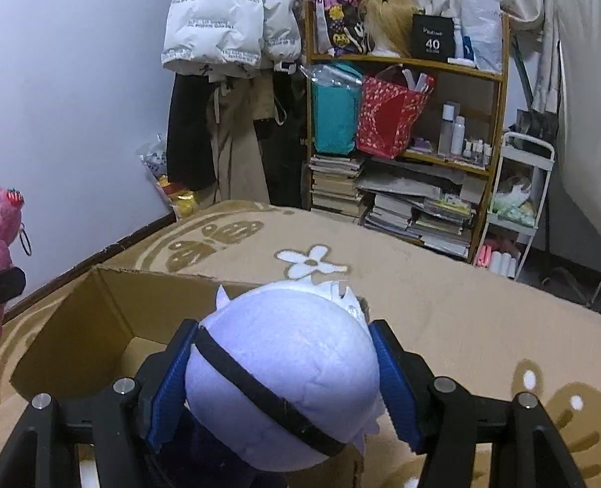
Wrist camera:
- distance from camera to the box seen at (112, 313) (millimetres)?
- 262 millimeters.
- Distance of the white cart seen at (518, 194) from the lens (millimetres)?
- 832 millimeters.
- Please tell me the depth of the beige flower-patterned carpet seen at (483, 313) as seen from the camera. (in millimetres)
- 344 millimeters.
